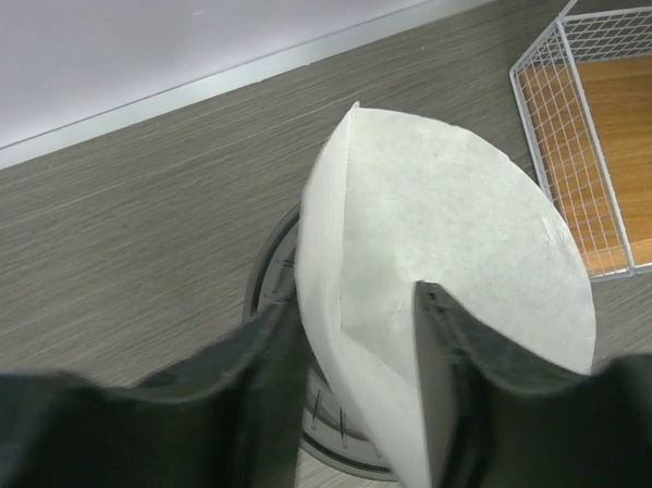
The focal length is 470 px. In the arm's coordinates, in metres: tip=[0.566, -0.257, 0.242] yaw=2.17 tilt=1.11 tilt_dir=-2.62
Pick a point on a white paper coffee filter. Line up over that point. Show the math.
White paper coffee filter: pixel (425, 210)
Spot straight below the gripper: (365, 285)
Error right in the image ≈ 0.020 m
Error up in the image ≈ 0.026 m
Image right, in the arm's axes = (cos(yaw), sin(yaw)) = (cos(2.17), sin(2.17)) = (-0.564, 0.826)
Image up, in the arm's axes = (-sin(yaw), cos(yaw)) = (-0.826, -0.564)
Move = error right × image right + error up × image up = 0.020 × (-0.564, 0.826) + 0.026 × (-0.826, -0.564) = (-0.033, 0.002) m
Target = tip + move = (0.566, -0.257) + (-0.033, 0.002) = (0.533, -0.255) m
Length of the move = √((-0.033)² + 0.002²) = 0.033 m
Already lined up (within 0.02 m)? 0.033 ≥ 0.02, so no
